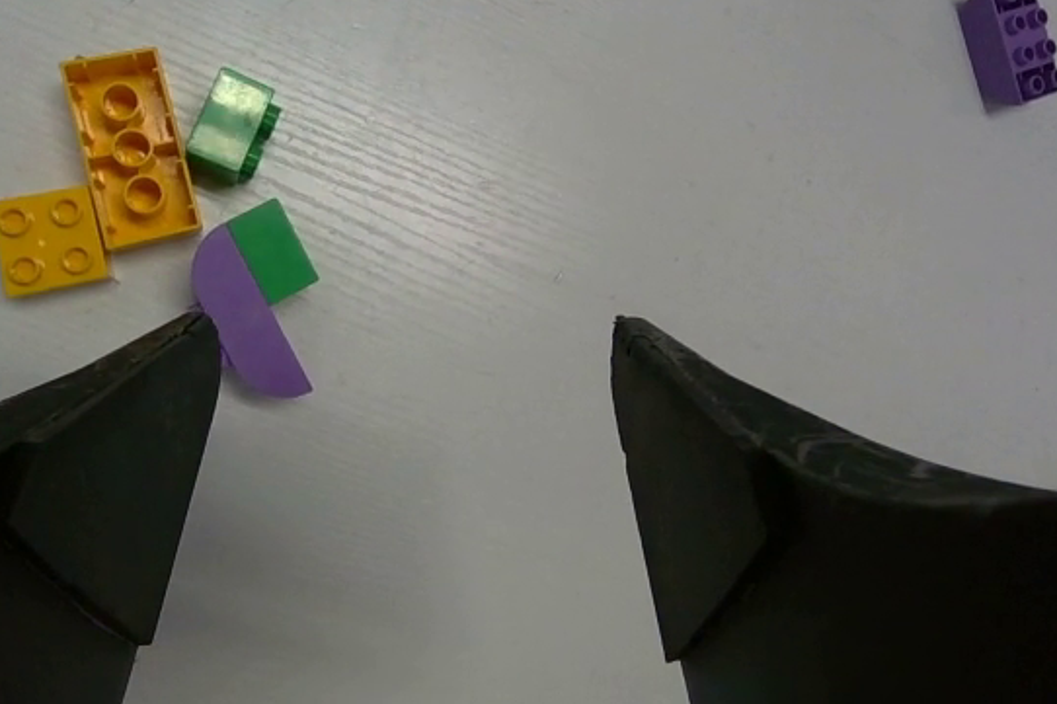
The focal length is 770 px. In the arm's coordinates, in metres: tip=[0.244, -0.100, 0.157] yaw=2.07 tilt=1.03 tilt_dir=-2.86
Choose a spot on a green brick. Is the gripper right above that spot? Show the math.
Green brick: pixel (274, 254)
Where the gripper would land: (296, 331)
Error right in the image ≈ -0.013 m
Error up in the image ≈ 0.026 m
Image right, in the arm's axes = (cos(yaw), sin(yaw)) = (cos(2.07), sin(2.07)) = (-0.479, 0.878)
Image up, in the arm's axes = (-sin(yaw), cos(yaw)) = (-0.878, -0.479)
Move = error right · image right + error up · image up = -0.013 · (-0.479, 0.878) + 0.026 · (-0.878, -0.479) = (-0.017, -0.024) m
Goal = tip + move = (0.244, -0.100) + (-0.017, -0.024) = (0.227, -0.124) m
Distance to move = √((-0.017)² + (-0.024)²) = 0.029 m
Lined up (within 0.02 m)? 0.029 ≥ 0.02, so no
